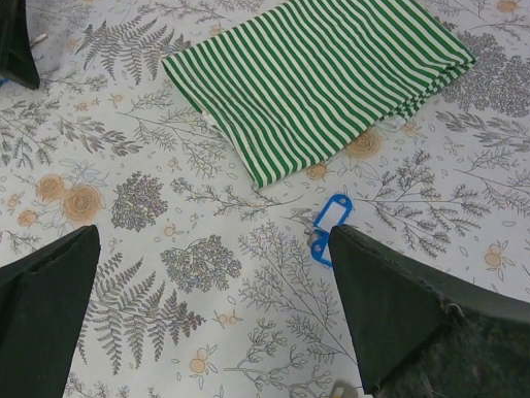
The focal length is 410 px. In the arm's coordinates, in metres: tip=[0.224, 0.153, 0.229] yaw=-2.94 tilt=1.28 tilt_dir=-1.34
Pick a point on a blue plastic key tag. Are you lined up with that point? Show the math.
Blue plastic key tag: pixel (333, 216)
Spot straight below the gripper: (246, 303)
Gap right in the picture: about 0.084 m
Gap up in the picture: about 0.077 m
Picture right, in the arm's axes = (cos(yaw), sin(yaw)) = (cos(-2.94), sin(-2.94)) = (-0.980, -0.200)
Picture up, in the arm's axes = (-sin(yaw), cos(yaw)) = (0.200, -0.980)
Move = gap right * picture right + gap up * picture up = 0.084 * (-0.980, -0.200) + 0.077 * (0.200, -0.980) = (-0.067, -0.092) m
New position = tip + move = (0.224, 0.153) + (-0.067, -0.092) = (0.157, 0.061) m
Distance to move = sqrt((-0.067)^2 + (-0.092)^2) = 0.114 m
Lined up (within 0.02 m)? 0.114 >= 0.02, so no
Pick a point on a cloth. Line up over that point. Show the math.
Cloth: pixel (350, 54)
Spot straight below the gripper: (246, 303)
Gap right in the picture: about 0.121 m
Gap up in the picture: about 0.258 m
Picture right, in the arm's axes = (cos(yaw), sin(yaw)) = (cos(-2.94), sin(-2.94)) = (-0.980, -0.200)
Picture up, in the arm's axes = (-sin(yaw), cos(yaw)) = (0.200, -0.980)
Move = gap right * picture right + gap up * picture up = 0.121 * (-0.980, -0.200) + 0.258 * (0.200, -0.980) = (-0.067, -0.277) m
New position = tip + move = (0.224, 0.153) + (-0.067, -0.277) = (0.157, -0.124) m
Distance to move = sqrt((-0.067)^2 + (-0.277)^2) = 0.285 m
Already lined up (within 0.02 m)? 0.285 >= 0.02, so no
